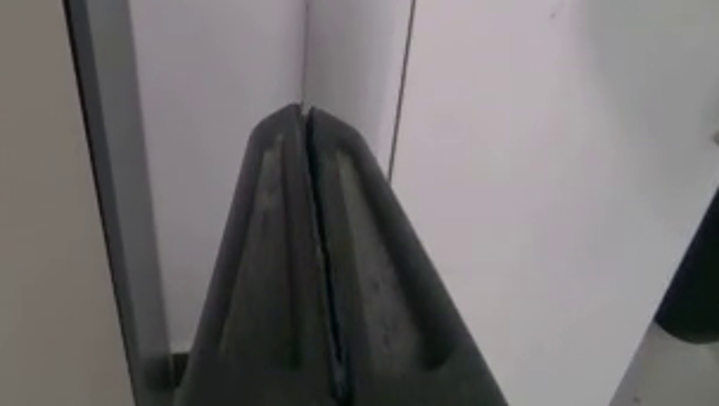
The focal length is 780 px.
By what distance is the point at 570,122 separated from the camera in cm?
52.6

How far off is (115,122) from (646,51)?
34.6cm

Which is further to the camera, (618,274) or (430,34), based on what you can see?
(618,274)

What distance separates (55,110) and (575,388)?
514 millimetres

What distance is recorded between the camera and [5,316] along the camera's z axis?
1.837ft

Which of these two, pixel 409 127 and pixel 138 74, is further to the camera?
pixel 138 74

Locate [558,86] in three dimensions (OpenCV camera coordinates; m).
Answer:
(0.123, -0.073, 0.505)

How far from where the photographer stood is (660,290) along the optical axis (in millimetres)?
656

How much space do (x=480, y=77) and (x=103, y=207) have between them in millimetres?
261

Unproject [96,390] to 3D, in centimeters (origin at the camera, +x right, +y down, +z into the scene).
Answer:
(-22.1, 15.8, 63.0)

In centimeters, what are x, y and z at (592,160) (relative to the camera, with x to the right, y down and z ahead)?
(15.5, -3.0, 55.2)

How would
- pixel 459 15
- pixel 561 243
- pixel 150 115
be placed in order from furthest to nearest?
pixel 150 115 > pixel 561 243 > pixel 459 15

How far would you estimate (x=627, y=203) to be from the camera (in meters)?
0.586

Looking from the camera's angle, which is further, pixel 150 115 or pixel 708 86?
pixel 150 115

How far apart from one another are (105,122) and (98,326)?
0.621 feet

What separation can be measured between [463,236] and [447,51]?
0.160 meters

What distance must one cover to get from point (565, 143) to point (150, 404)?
1.329 ft

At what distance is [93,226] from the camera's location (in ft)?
1.706

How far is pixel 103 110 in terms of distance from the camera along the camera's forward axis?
18.16 inches

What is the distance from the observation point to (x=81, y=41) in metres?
0.424

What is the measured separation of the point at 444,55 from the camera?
0.474 metres

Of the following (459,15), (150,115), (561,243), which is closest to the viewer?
(459,15)

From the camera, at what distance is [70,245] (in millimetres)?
527
